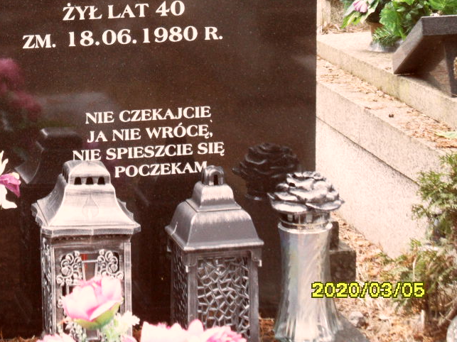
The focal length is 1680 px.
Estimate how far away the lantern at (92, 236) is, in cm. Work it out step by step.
Edge pixels: (99, 161), (46, 332)
Actual size ≈ 24.9 cm
Apparent size = √((99 - 46)² + (332 - 161)²) = 179 px
Depth = focal length · actual size / apparent size = 1680 · 24.9 / 179 = 233.7 cm
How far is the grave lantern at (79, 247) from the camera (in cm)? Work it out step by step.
Edge pixels: (98, 161), (49, 333)
Actual size ≈ 24.8 cm
Apparent size = √((98 - 49)² + (333 - 161)²) = 179 px
Depth = focal length · actual size / apparent size = 1680 · 24.8 / 179 = 232.8 cm
